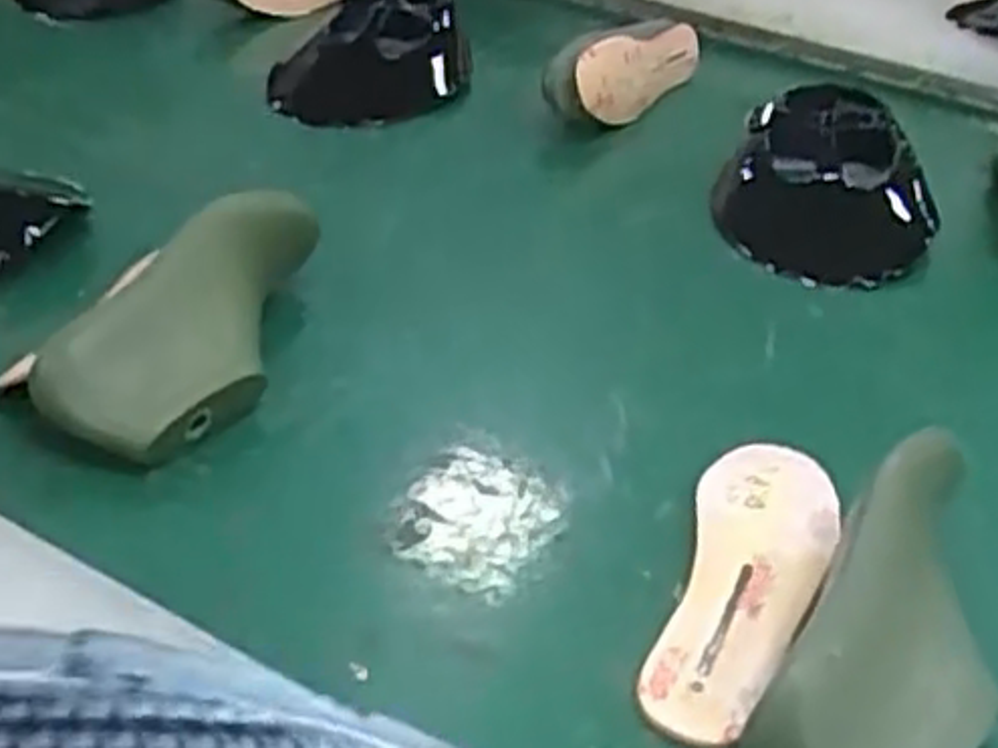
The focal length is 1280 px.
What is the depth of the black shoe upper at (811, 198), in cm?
83.5
